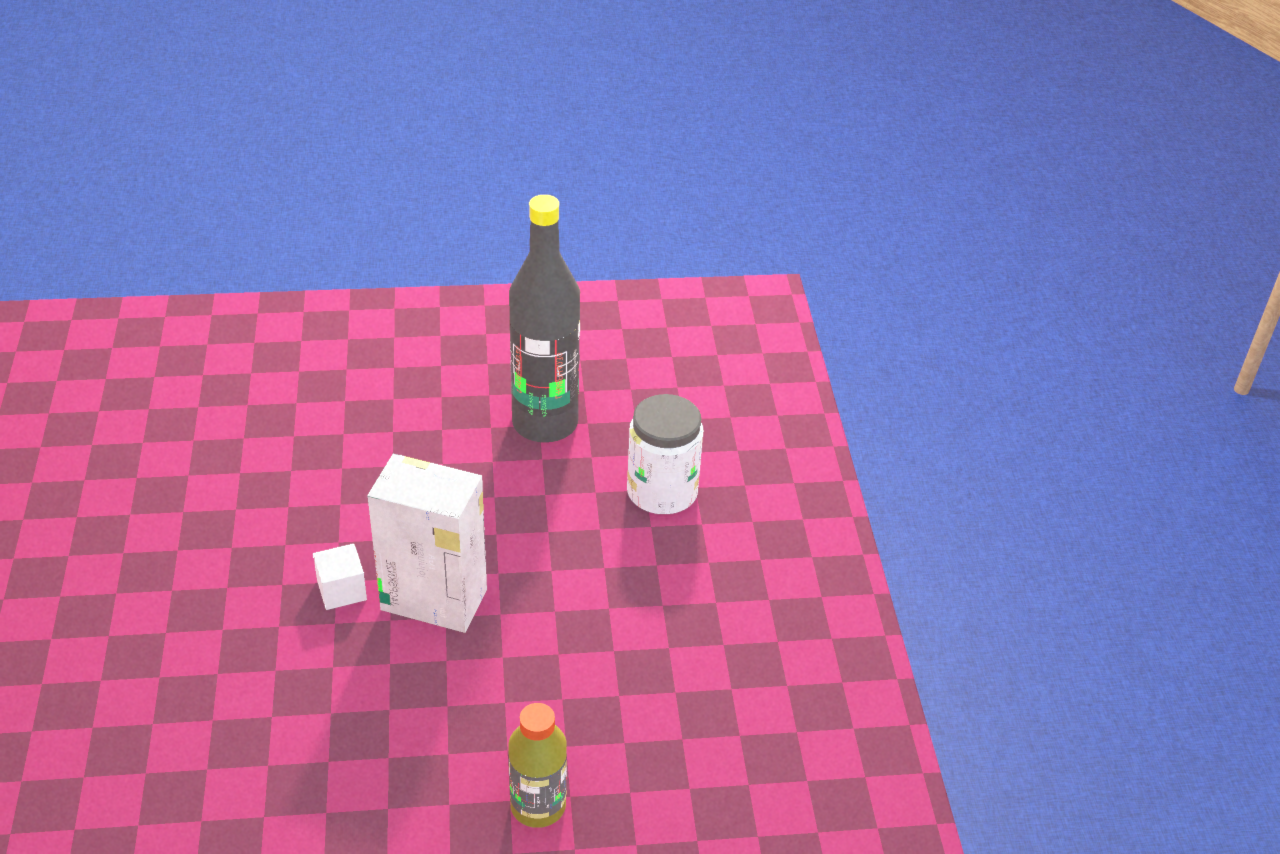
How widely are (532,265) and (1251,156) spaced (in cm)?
251.1

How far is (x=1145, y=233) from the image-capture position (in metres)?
3.389

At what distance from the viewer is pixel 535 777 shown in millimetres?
1383

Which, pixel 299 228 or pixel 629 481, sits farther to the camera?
pixel 299 228

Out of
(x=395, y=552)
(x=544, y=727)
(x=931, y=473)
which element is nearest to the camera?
(x=544, y=727)

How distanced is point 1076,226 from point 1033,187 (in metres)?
0.156

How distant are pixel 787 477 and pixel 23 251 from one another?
2040 mm

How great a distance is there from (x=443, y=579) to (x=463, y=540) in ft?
0.191

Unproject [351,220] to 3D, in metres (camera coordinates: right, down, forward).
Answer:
(-0.600, -0.430, 3.316)

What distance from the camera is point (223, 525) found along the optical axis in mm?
1690

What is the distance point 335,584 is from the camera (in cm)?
159.0

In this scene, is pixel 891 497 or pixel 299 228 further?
pixel 299 228

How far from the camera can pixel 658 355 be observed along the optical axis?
191.7 cm

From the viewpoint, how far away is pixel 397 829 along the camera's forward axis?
4.692ft

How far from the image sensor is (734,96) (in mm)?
3724

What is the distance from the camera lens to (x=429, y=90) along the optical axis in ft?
12.117

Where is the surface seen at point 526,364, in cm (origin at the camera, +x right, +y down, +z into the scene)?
(-12.3, -6.8, 172.6)
